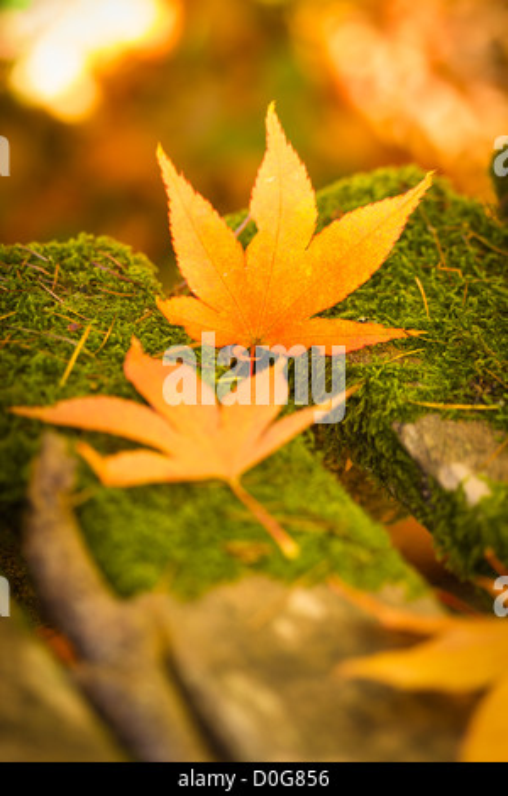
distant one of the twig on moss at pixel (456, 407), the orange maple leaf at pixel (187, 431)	the twig on moss
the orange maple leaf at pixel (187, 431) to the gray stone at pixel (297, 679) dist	6 cm
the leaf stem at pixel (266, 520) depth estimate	21 cm
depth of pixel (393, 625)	19 cm
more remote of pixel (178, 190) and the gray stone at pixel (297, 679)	pixel (178, 190)
